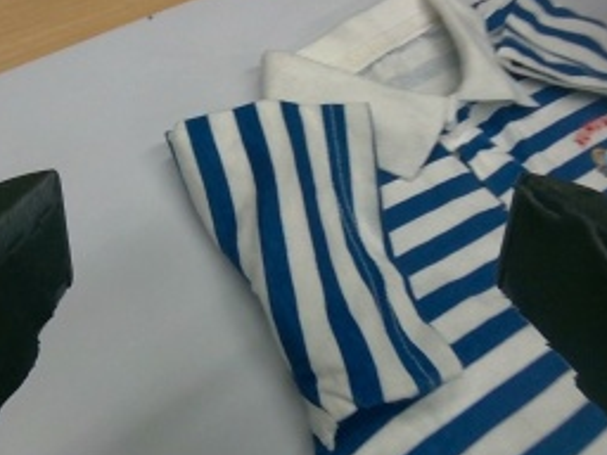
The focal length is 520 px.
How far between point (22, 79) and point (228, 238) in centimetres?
12.6

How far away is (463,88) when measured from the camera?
0.755ft

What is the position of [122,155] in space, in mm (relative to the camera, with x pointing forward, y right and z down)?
(205, -75, -30)

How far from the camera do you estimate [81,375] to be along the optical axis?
0.16 metres

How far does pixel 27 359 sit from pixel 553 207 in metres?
0.09

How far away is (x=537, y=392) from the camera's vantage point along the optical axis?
176 millimetres

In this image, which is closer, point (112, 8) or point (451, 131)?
point (451, 131)

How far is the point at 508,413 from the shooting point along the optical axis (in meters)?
0.17

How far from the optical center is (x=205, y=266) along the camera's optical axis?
7.38 inches

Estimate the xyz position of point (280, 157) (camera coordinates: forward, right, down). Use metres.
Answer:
(0.189, -0.009, -0.026)

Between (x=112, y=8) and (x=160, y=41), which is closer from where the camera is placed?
(x=160, y=41)

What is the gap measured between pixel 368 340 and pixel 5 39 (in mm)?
238

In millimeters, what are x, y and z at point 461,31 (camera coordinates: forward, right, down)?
(247, 73, -92)

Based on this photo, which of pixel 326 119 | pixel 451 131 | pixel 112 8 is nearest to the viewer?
pixel 326 119

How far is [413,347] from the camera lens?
0.17 meters

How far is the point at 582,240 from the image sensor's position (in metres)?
0.08

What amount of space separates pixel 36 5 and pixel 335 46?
16.9 centimetres

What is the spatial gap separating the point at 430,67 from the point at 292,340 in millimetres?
156

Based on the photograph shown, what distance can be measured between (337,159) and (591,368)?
0.444 ft

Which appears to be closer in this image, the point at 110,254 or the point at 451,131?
the point at 110,254

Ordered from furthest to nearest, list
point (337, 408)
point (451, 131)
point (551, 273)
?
1. point (451, 131)
2. point (337, 408)
3. point (551, 273)

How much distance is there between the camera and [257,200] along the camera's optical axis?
0.18 m

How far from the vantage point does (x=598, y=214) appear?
82 millimetres
